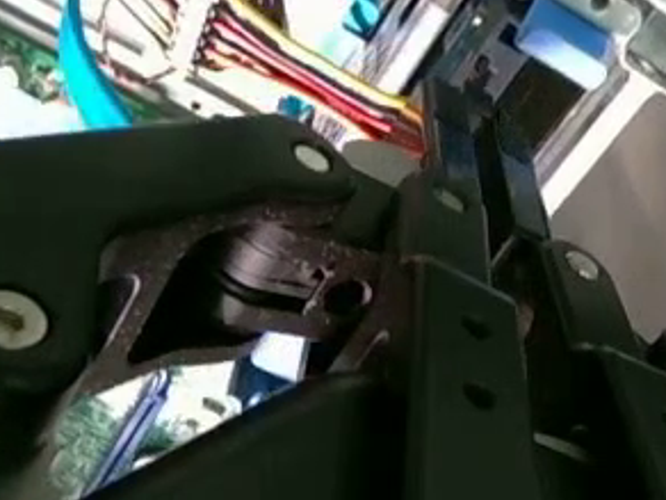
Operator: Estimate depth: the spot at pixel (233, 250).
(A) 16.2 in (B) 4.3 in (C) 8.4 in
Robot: B
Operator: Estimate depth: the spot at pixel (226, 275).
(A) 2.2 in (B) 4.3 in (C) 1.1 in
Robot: B
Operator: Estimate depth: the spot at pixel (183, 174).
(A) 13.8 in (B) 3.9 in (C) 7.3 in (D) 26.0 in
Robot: B
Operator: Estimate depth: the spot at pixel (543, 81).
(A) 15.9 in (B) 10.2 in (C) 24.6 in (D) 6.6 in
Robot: D
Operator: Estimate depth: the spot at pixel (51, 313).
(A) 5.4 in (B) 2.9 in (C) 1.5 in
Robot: B
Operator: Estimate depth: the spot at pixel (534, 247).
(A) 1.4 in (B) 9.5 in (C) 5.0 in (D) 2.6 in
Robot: C
